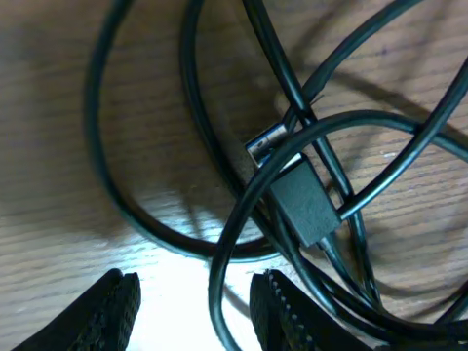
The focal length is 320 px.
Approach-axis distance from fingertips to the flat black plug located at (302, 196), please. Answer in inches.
About 0.5 in.
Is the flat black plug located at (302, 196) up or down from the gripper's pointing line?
In the end effector's frame, the vertical direction toward the flat black plug located at (302, 196) is up.
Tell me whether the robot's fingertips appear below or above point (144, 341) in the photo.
In the photo, the robot's fingertips are above point (144, 341).
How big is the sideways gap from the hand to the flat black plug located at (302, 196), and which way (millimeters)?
Roughly 33 mm to the right for the flat black plug located at (302, 196).
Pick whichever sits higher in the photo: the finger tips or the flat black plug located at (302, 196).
The flat black plug located at (302, 196) is higher in the photo.
